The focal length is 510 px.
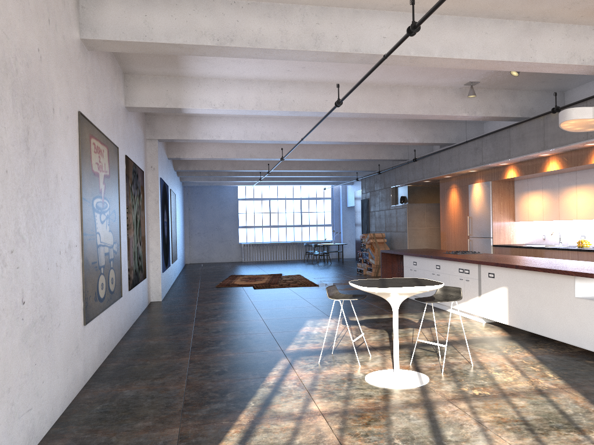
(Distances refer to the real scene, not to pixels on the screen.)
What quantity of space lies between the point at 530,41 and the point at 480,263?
9.99 feet

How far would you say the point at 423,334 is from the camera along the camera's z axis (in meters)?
7.08

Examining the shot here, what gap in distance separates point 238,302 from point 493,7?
7.22 meters

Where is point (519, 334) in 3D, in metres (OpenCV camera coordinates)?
(2.70, 1.36, 6.90)

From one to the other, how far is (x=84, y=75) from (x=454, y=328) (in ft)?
18.7

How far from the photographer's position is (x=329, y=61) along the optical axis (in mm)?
6095

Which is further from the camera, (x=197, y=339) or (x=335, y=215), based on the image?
(x=335, y=215)

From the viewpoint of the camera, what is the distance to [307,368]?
17.9ft

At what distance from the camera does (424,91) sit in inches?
359

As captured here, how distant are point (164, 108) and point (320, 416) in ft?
19.6

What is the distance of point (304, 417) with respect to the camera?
13.3ft

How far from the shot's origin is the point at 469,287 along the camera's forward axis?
8.03m

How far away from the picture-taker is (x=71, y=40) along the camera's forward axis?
4837mm

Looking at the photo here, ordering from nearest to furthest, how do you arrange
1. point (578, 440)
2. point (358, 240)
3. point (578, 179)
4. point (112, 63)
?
point (578, 440) → point (112, 63) → point (578, 179) → point (358, 240)

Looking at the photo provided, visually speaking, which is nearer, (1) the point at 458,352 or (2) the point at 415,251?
(1) the point at 458,352

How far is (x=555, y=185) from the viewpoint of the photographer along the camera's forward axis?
394 inches

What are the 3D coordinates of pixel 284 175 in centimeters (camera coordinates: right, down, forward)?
(-128, -215, 1910)

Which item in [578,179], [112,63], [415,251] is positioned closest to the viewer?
[112,63]

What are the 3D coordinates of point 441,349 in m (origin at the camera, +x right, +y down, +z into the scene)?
(1.48, 1.39, 6.16)

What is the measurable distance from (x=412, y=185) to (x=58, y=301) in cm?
1193

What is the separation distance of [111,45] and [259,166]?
1168cm

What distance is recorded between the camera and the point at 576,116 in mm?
5763

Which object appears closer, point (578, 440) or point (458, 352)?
point (578, 440)
